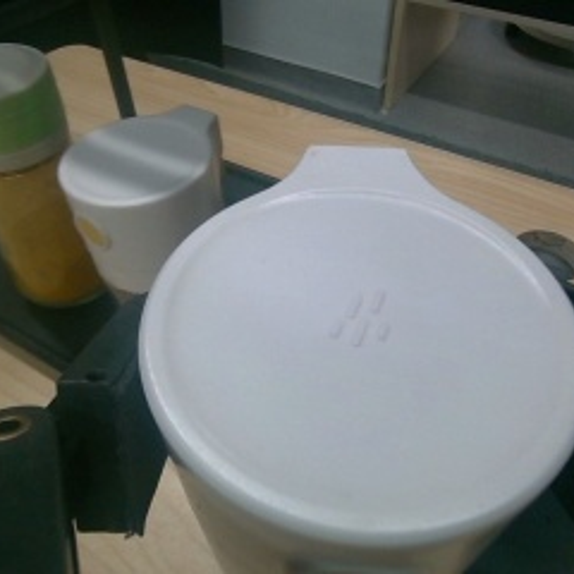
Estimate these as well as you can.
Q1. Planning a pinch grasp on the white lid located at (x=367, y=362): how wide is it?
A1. I'd say 6.2 cm.

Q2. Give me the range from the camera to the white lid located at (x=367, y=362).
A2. The white lid located at (x=367, y=362) sits about 6.9 cm away.

